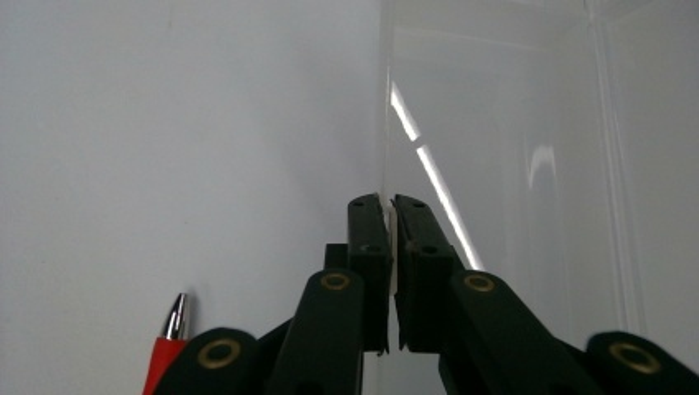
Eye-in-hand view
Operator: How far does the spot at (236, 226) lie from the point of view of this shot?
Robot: Approx. 15.1 centimeters
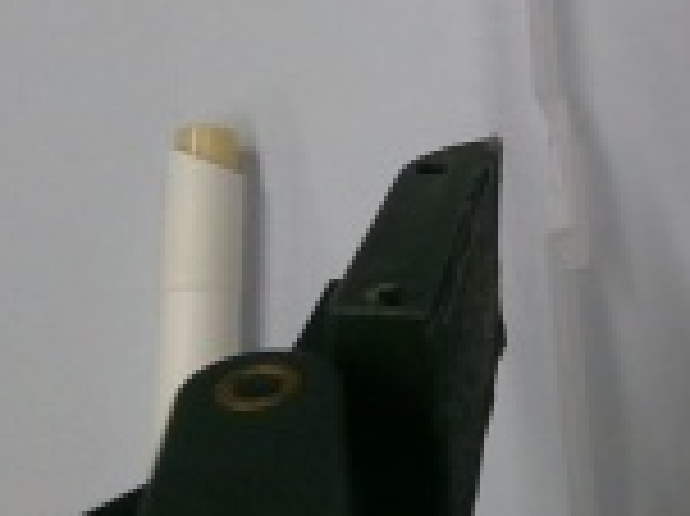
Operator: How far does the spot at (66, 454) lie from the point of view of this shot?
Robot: Approx. 18.1 centimeters
